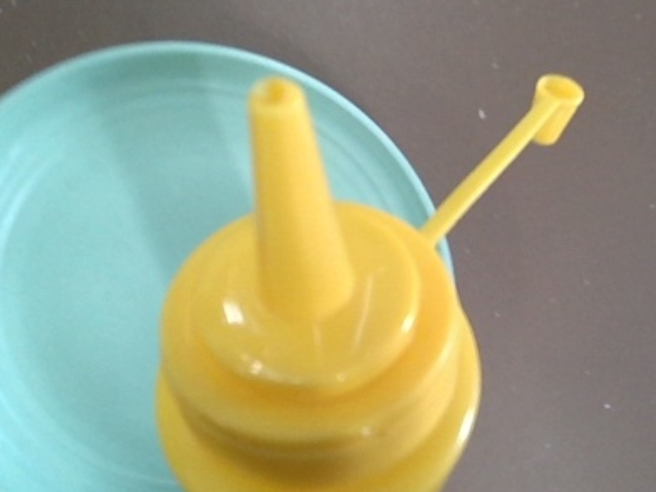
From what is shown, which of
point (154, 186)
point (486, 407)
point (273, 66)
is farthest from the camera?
point (486, 407)

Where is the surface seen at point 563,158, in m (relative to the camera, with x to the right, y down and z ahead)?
(0.101, -0.038, 0.270)

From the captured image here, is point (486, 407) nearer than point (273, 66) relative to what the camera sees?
No

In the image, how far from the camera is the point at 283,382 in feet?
0.34

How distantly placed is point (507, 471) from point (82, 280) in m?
0.20

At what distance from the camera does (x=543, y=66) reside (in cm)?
26.3

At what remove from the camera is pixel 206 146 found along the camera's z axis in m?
0.25

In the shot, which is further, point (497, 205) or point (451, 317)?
point (497, 205)

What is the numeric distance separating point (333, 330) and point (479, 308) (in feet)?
0.62

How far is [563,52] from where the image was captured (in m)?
0.26

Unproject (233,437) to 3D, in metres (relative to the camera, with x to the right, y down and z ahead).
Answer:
(-0.015, 0.030, 0.105)

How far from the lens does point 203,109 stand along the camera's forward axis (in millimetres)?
249

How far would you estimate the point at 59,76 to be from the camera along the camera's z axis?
233mm

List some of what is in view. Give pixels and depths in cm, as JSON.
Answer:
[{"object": "yellow squeeze bottle", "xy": [313, 389], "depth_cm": 10.4}]

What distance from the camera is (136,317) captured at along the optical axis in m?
0.27

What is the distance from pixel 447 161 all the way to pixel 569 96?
0.06 m

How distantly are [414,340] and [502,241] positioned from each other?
0.592ft

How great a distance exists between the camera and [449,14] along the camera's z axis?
257mm
